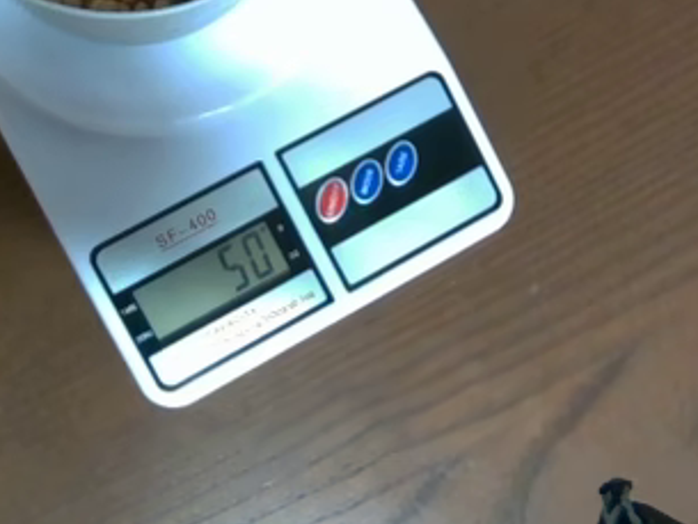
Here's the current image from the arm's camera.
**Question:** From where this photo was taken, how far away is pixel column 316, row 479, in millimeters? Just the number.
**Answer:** 268

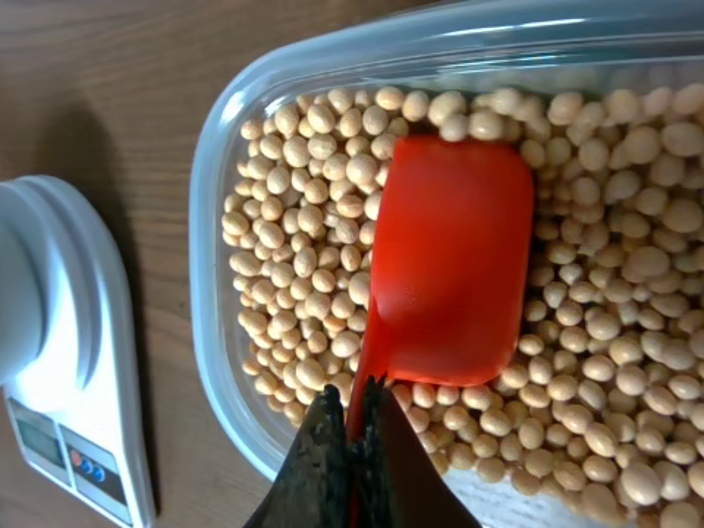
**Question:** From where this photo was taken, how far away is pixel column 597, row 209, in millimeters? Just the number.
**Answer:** 100

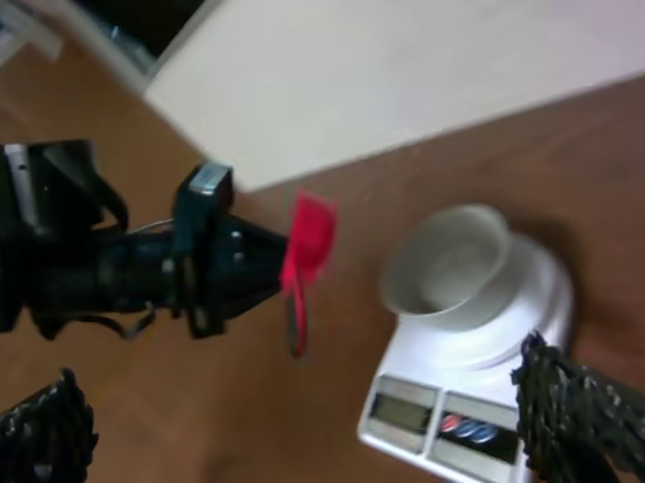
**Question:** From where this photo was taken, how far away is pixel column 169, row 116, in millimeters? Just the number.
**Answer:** 1018

